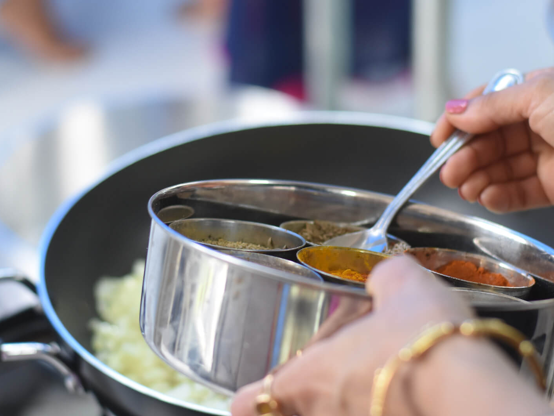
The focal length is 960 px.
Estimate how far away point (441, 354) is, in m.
0.33
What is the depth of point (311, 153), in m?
0.72
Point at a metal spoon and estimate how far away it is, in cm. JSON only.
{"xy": [419, 178], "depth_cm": 49.0}
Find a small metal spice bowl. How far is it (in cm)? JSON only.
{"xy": [238, 235], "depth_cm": 44.1}
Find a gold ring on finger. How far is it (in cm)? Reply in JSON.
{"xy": [268, 403], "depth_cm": 37.1}
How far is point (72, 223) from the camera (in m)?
0.61
